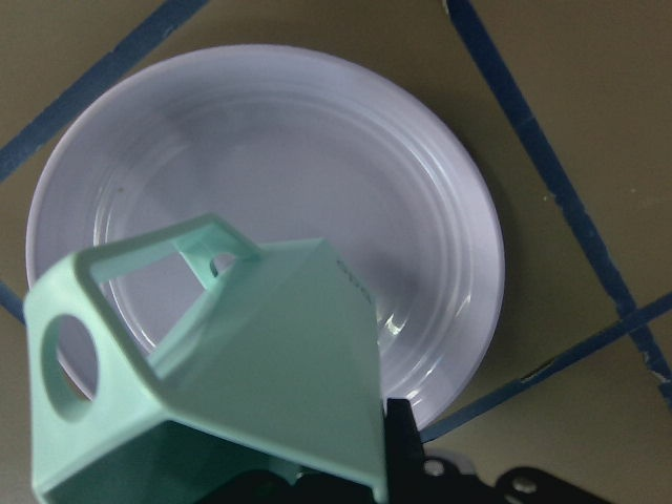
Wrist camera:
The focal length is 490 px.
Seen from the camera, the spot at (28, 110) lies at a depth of 20.2 centimetres.
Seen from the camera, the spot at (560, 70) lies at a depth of 20.0 centimetres.
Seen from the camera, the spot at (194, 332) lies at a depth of 13.1 centimetres.
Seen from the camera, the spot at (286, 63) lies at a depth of 17.7 centimetres.
